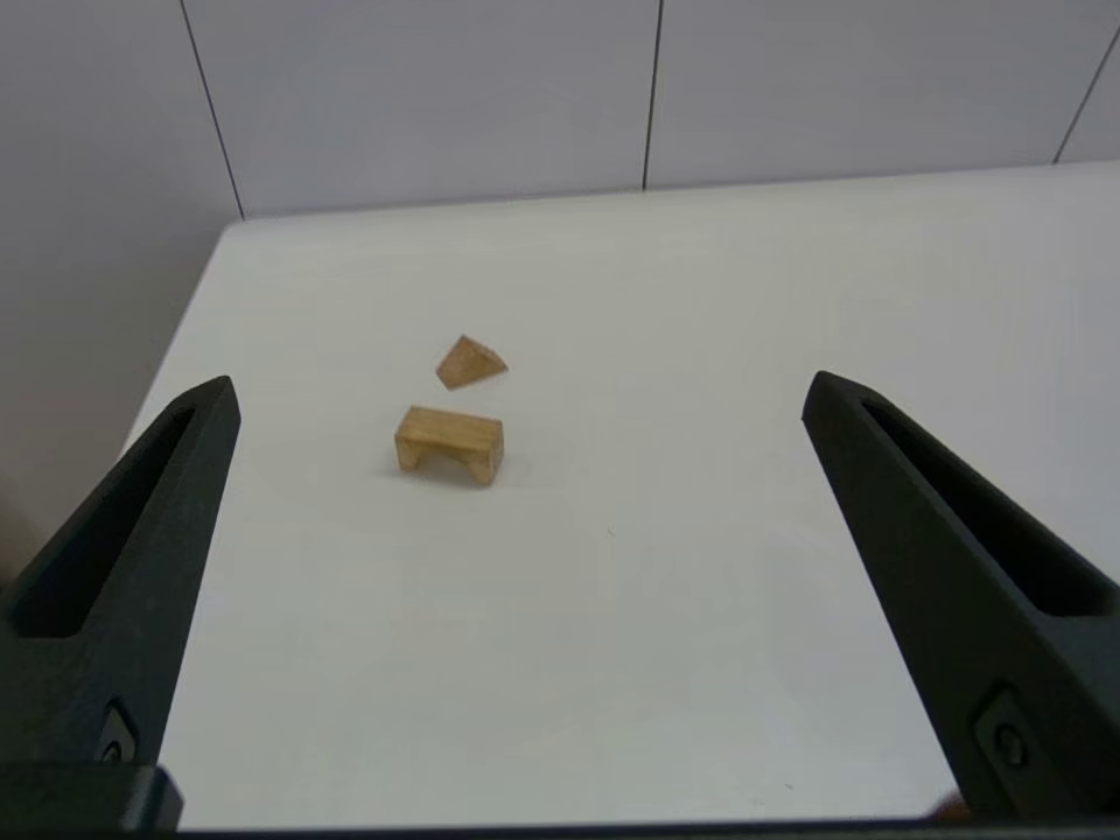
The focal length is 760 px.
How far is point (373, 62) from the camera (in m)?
0.648
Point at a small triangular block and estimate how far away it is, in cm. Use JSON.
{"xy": [469, 363], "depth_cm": 53.4}
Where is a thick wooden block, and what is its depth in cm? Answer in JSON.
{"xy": [438, 433], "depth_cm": 45.1}
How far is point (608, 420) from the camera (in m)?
0.498
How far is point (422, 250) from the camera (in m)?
0.672
